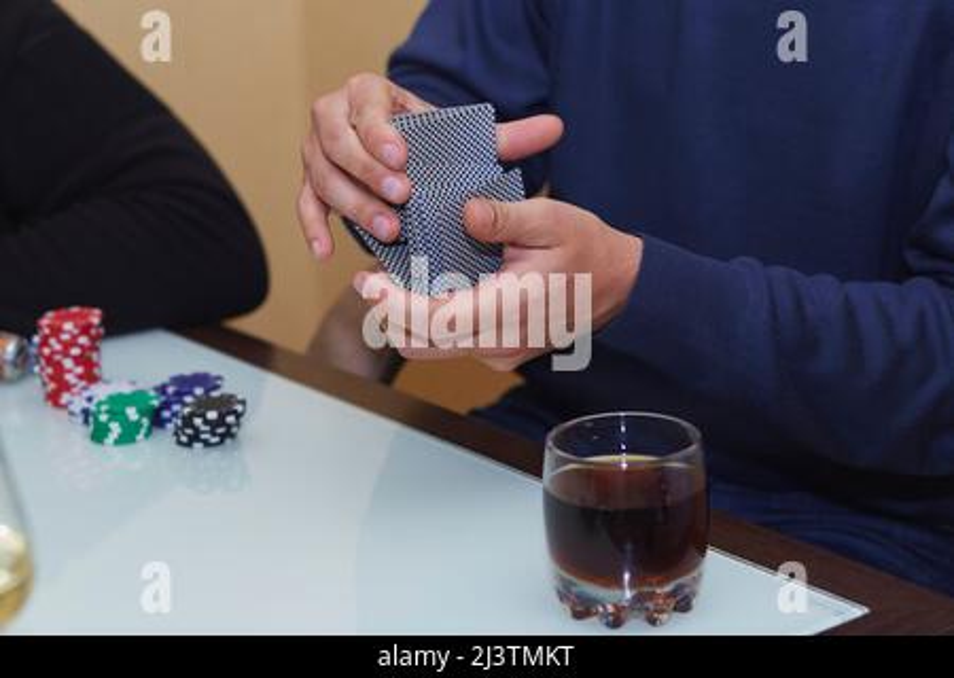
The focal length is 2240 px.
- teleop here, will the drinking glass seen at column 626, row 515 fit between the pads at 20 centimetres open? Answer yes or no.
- Yes.
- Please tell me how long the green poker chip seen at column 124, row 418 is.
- Measured along its longest side, the green poker chip seen at column 124, row 418 is about 4.1 centimetres.
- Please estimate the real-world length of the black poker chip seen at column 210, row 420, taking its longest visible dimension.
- The length of the black poker chip seen at column 210, row 420 is about 4.2 centimetres.
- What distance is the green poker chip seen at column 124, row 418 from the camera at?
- Relative to the camera, the green poker chip seen at column 124, row 418 sits at a depth of 119.3 centimetres.
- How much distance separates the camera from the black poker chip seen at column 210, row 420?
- From the look of it, the black poker chip seen at column 210, row 420 is 118.0 centimetres from the camera.
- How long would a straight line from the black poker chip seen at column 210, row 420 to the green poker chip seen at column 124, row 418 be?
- Measured in 3D, the distance from the black poker chip seen at column 210, row 420 to the green poker chip seen at column 124, row 418 is 5.0 centimetres.
